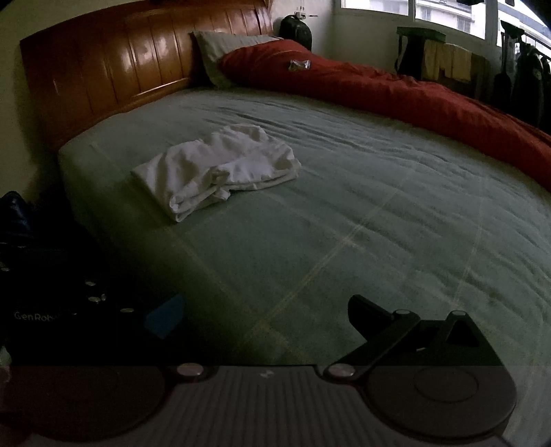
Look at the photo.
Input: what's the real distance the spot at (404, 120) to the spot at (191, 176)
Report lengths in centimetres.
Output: 65.5 cm
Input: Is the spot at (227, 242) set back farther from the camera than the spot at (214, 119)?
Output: no
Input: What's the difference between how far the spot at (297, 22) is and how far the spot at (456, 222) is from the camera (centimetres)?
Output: 119.2 cm
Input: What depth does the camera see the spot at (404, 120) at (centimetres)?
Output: 64.9 cm
